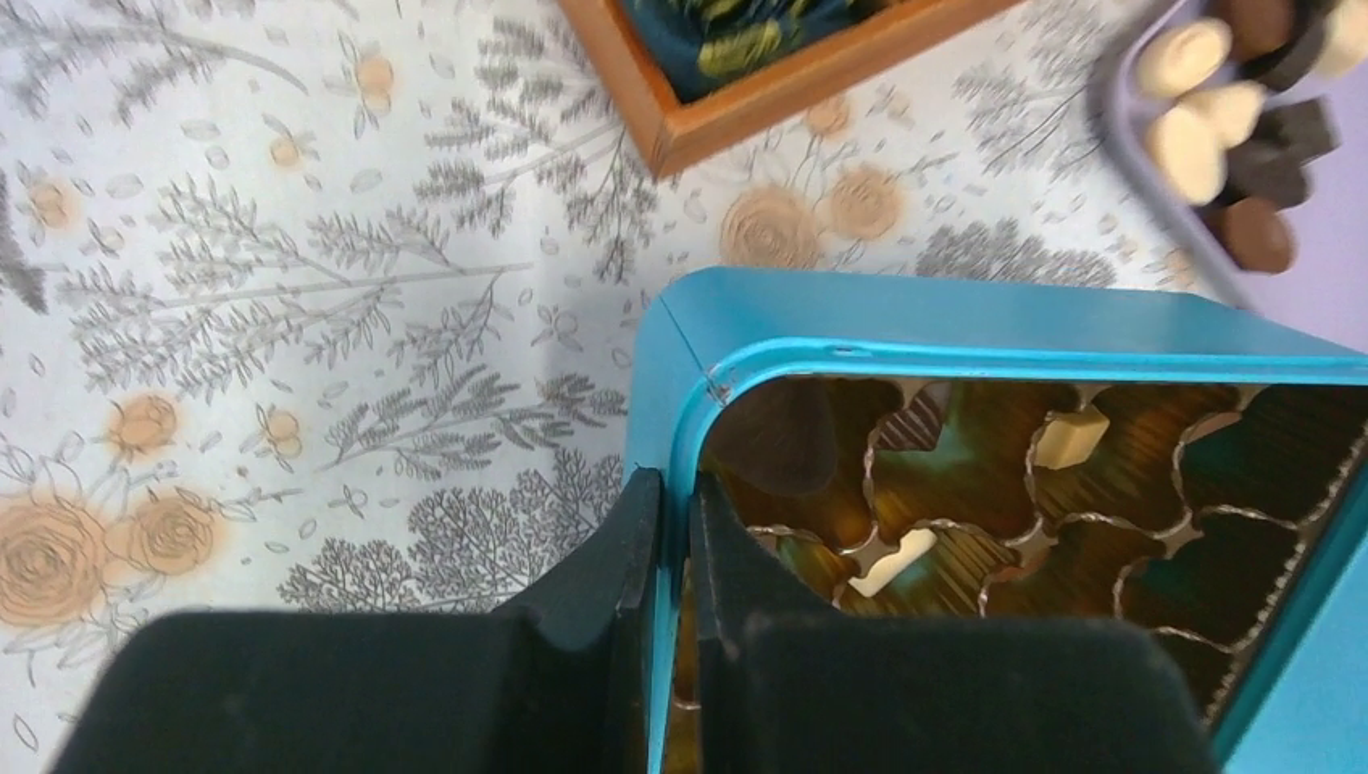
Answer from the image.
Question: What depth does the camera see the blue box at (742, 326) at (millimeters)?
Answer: 137 millimeters

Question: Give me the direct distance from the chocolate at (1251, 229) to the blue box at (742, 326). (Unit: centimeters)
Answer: 25.8 centimeters

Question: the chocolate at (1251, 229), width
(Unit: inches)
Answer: 1.0 inches

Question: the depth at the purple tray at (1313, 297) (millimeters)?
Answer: 297 millimeters

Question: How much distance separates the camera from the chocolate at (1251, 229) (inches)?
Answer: 10.7 inches

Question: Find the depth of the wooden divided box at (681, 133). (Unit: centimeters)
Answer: 21.6 centimeters

